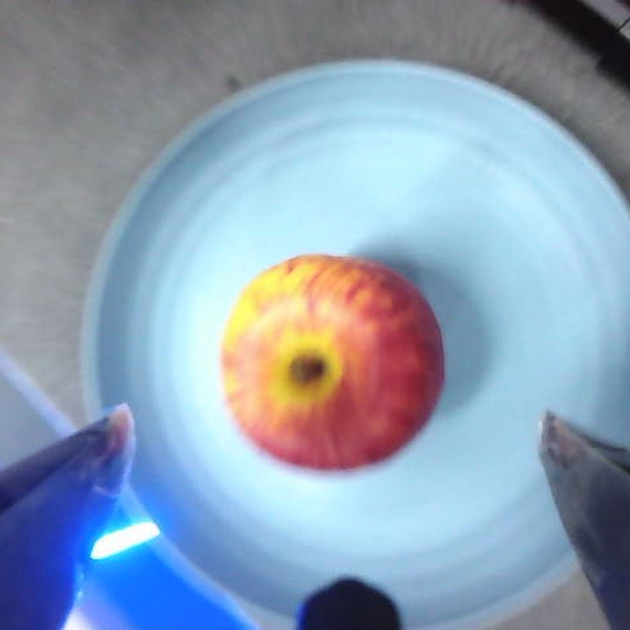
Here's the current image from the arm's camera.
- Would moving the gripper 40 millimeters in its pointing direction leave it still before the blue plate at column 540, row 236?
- Yes
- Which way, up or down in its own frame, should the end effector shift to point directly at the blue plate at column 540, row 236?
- Up
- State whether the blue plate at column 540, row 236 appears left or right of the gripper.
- Right
